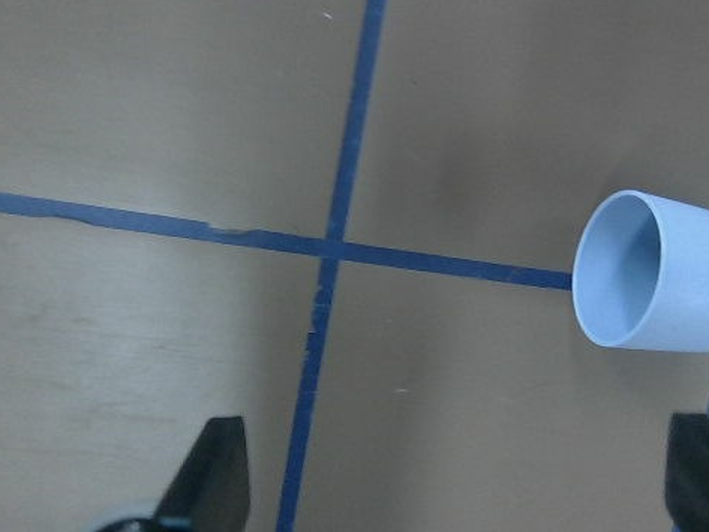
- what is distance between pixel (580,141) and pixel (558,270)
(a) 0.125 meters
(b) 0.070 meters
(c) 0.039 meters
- b
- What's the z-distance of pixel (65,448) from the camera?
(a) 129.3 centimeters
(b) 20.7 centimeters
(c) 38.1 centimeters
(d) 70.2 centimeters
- c
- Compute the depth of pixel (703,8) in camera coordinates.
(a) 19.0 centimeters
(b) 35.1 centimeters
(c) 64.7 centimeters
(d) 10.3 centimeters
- b
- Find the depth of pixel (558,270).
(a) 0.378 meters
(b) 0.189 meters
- a
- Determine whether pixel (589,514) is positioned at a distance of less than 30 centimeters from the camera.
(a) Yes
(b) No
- b
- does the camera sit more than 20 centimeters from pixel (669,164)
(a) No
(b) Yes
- b
